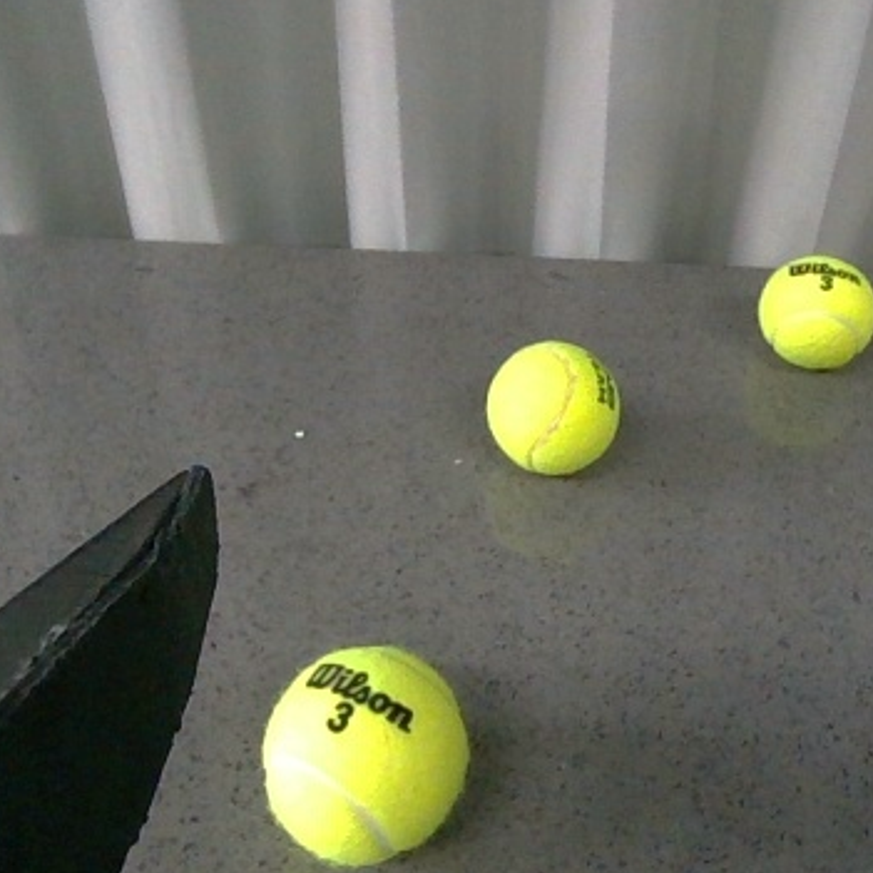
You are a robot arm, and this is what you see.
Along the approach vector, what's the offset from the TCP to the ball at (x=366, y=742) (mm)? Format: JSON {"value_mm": 124}
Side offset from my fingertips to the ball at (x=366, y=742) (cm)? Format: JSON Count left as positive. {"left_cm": 5.8}
